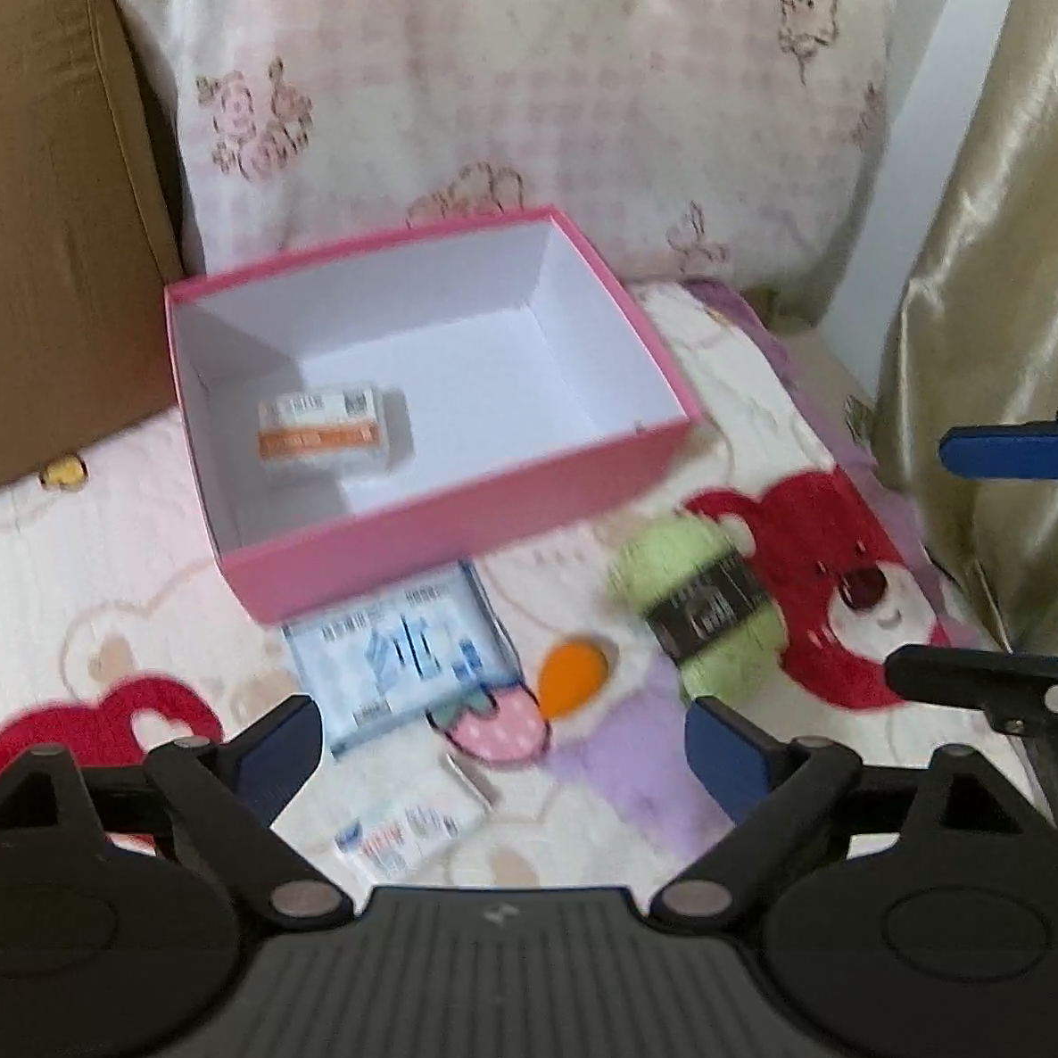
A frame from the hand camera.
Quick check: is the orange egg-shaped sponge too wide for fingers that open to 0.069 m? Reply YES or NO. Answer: NO
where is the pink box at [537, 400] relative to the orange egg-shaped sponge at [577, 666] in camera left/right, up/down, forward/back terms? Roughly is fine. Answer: 0.02 m to the left, then 0.18 m up, then 0.11 m forward
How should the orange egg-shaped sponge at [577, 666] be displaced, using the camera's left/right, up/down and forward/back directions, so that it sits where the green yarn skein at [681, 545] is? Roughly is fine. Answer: 0.06 m to the right, then 0.07 m up, then 0.00 m forward
